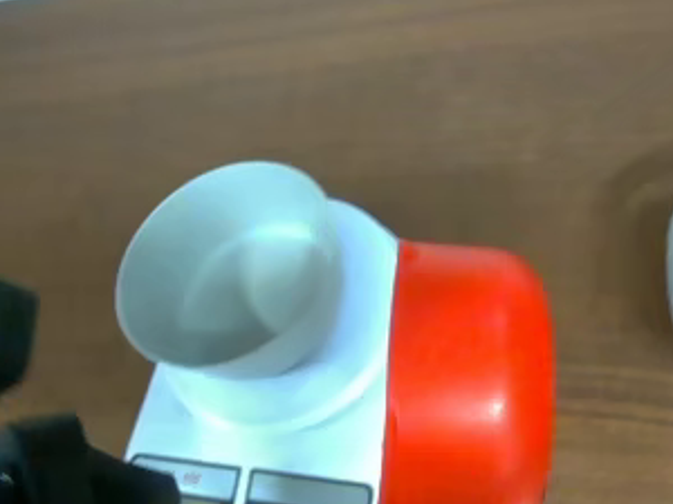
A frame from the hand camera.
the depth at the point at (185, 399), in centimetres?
Estimated at 39.7cm.
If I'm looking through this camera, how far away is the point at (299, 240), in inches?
Approximately 16.3in.
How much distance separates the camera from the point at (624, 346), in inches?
It's roughly 14.2in from the lens.
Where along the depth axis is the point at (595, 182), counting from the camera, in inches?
It's 16.5in away.
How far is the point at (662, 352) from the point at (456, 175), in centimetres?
My estimate is 16.9cm.
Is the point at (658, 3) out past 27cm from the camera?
yep
